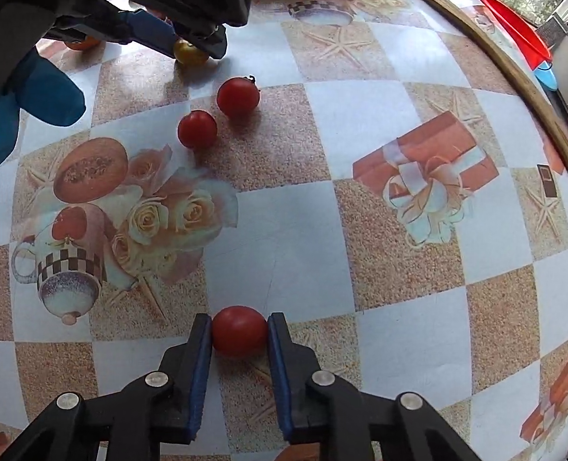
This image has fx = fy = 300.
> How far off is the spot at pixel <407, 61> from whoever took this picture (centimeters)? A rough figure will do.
17 cm.
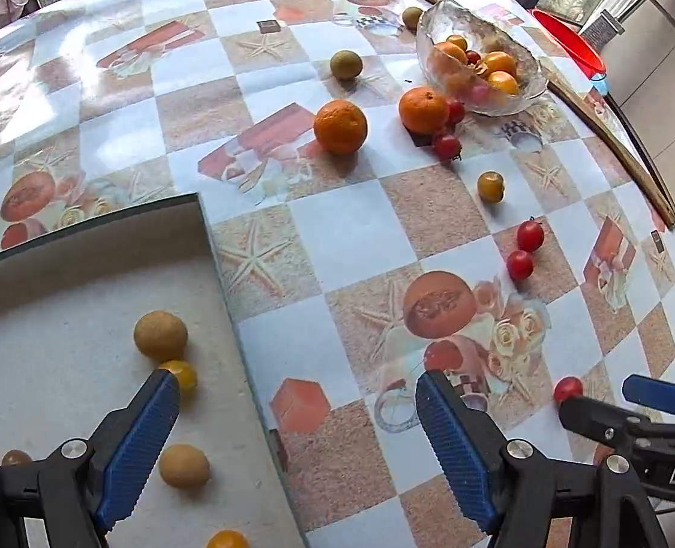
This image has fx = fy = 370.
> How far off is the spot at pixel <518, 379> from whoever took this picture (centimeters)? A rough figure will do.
22 cm.
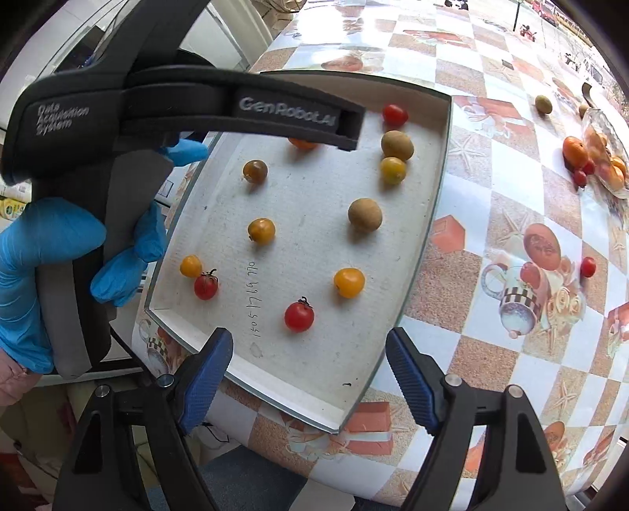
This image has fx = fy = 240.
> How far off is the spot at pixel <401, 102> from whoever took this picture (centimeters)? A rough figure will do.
18 cm.
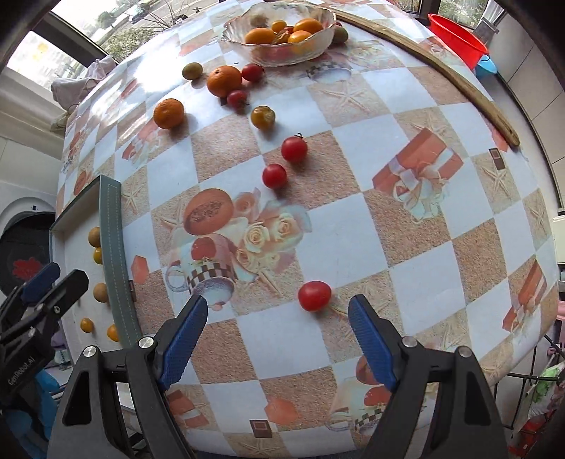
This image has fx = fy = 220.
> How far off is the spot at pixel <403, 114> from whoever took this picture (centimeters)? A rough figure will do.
16 cm.
